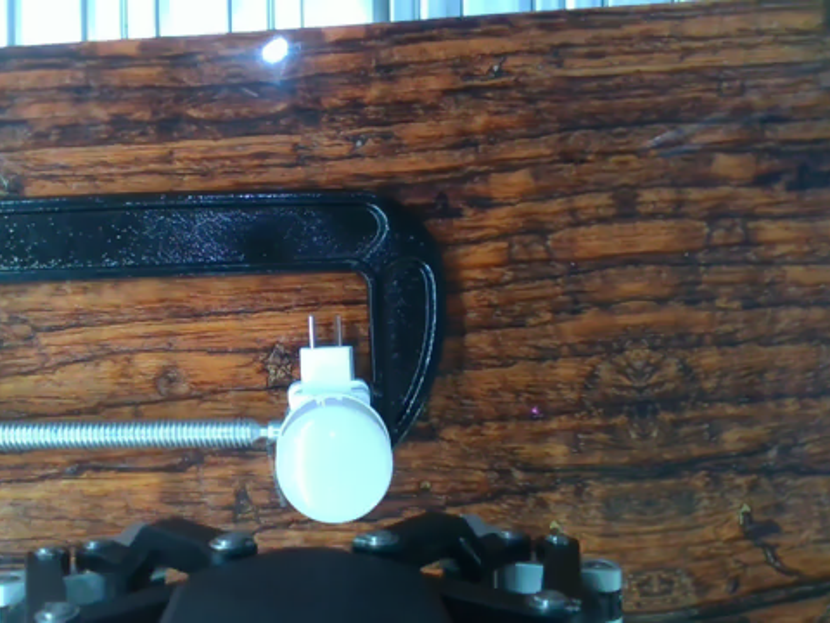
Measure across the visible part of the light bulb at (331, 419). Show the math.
Actual size ≈ 4.1 cm
Edge pixels: (284, 419), (381, 419)
Apparent size = 381 - 284 = 97 px
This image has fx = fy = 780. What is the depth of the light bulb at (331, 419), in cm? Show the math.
Distance = focal length * actual size / apparent size = 780 * 4.1 / 97 = 33.0 cm
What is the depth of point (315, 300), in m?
0.422
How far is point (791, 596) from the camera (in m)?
0.427
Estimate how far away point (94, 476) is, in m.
0.420
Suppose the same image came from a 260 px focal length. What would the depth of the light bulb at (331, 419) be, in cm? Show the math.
Distance = focal length * actual size / apparent size = 260 * 4.1 / 97 = 11.0 cm
